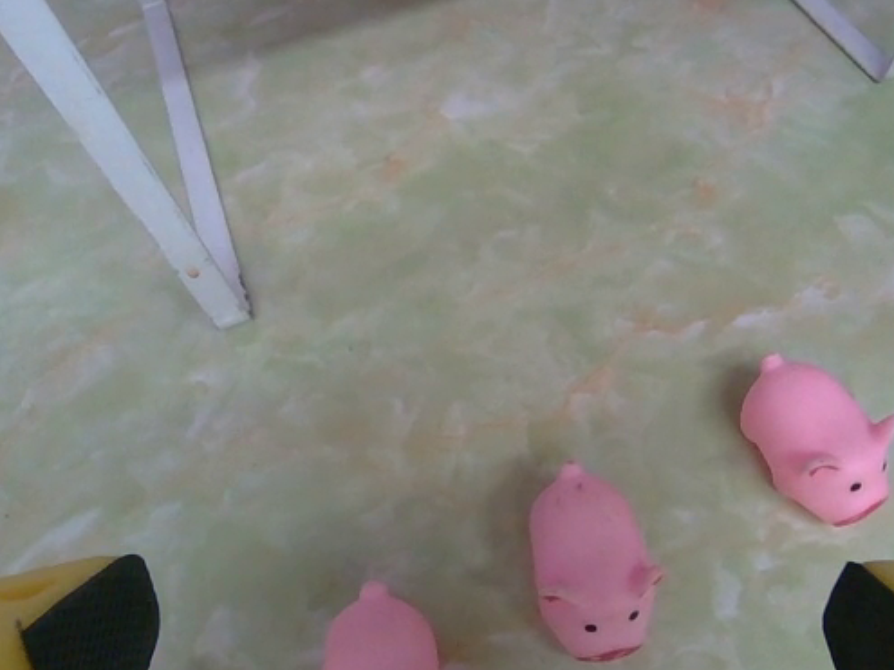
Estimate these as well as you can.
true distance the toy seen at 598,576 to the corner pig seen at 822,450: 71 mm.
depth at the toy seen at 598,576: 178 mm.
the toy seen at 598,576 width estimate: 31 mm.
